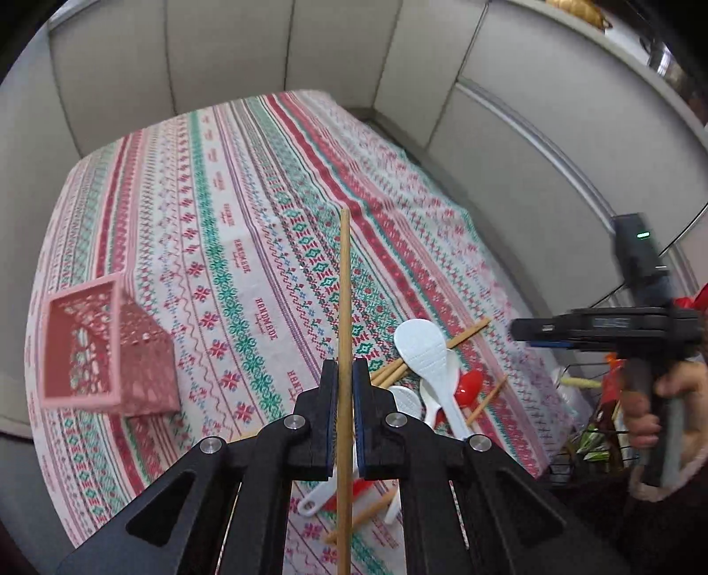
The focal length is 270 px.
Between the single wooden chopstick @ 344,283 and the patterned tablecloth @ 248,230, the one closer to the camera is the single wooden chopstick.
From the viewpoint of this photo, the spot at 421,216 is 32.0 cm away.
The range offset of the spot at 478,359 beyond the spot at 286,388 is 4.3 cm.
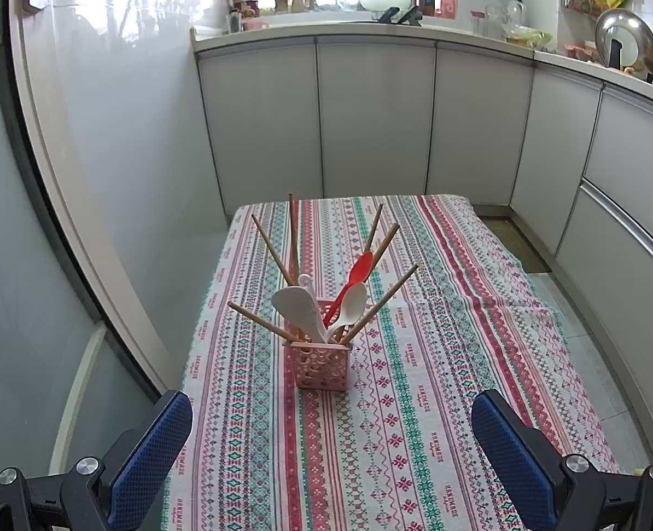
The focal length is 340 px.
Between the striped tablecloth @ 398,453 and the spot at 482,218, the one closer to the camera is the striped tablecloth @ 398,453.
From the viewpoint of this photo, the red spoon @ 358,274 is 37.2 cm away.
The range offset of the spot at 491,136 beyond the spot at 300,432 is 76.4 cm.
